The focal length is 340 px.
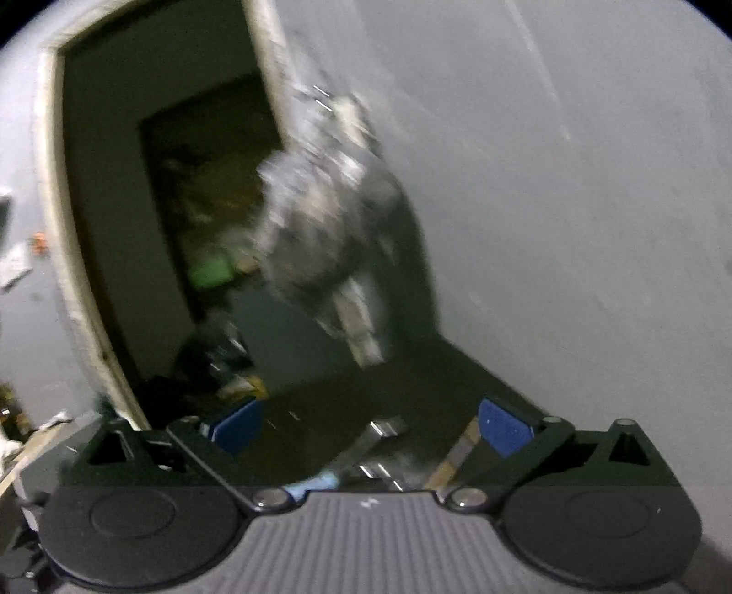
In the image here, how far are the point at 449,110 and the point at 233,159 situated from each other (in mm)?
1862

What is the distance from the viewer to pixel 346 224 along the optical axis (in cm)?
46.1

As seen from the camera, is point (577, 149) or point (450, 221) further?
point (450, 221)

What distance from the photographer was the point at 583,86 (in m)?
0.136

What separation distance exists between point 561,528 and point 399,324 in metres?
0.769

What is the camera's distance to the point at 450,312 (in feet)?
1.692

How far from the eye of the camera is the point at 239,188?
1792 mm

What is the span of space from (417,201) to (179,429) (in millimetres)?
469

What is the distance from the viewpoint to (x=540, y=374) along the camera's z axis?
0.311m

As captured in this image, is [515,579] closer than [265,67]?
Yes

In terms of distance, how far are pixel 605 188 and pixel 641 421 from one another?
0.536ft

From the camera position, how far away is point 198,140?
65.26 inches

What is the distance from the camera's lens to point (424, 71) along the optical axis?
0.968 feet

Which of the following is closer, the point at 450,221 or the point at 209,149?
the point at 450,221

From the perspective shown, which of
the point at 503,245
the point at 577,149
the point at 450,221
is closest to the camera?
the point at 577,149

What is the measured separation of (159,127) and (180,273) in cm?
97.6

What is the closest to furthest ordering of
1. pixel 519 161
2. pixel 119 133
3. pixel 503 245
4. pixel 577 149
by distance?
pixel 577 149
pixel 519 161
pixel 503 245
pixel 119 133

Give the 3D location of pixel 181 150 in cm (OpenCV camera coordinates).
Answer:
(-116.0, -102.1, 163.9)

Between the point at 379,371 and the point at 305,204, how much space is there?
28.3 cm

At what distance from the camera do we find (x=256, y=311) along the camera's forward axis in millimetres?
1109

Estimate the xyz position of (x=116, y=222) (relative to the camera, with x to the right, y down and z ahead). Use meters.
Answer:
(-1.521, -0.573, 1.534)

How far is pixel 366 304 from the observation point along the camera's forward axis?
2.628 feet

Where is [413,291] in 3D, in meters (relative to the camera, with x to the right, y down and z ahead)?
(0.082, -0.054, 0.673)
